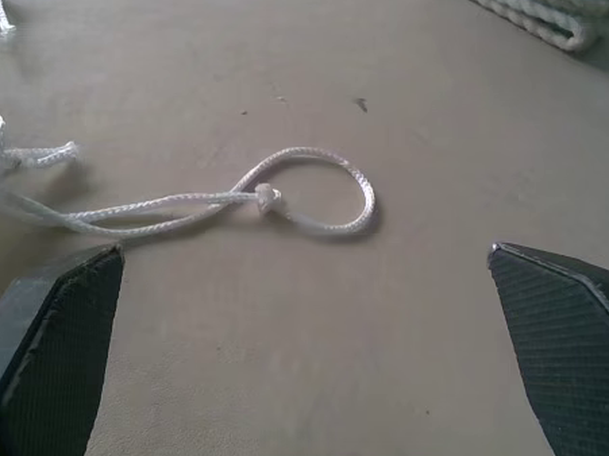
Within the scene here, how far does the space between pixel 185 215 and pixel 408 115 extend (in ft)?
0.370

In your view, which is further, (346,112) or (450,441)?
(346,112)

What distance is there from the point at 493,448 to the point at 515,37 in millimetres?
249

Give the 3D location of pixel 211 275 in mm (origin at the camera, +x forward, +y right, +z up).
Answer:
(140, -25, -13)

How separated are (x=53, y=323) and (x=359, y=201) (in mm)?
126

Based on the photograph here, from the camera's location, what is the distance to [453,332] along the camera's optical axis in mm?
157

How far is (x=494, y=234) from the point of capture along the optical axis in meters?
0.192

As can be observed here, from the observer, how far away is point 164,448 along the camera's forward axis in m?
0.108

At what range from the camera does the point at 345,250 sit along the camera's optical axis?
0.163 meters

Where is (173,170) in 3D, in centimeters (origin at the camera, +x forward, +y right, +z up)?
(15.8, -3.9, 1.7)

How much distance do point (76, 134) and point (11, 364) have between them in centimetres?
11.1

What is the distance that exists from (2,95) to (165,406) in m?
0.108

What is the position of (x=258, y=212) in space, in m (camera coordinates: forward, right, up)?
(0.160, -0.014, 0.005)

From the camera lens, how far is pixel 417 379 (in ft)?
0.468

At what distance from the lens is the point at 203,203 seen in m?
0.154

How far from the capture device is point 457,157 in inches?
8.42

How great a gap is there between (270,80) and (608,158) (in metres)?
0.160

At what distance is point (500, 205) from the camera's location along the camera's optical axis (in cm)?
20.3

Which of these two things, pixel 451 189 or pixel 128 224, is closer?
pixel 128 224

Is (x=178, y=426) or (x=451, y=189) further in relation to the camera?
(x=451, y=189)

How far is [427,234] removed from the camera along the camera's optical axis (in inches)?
7.10
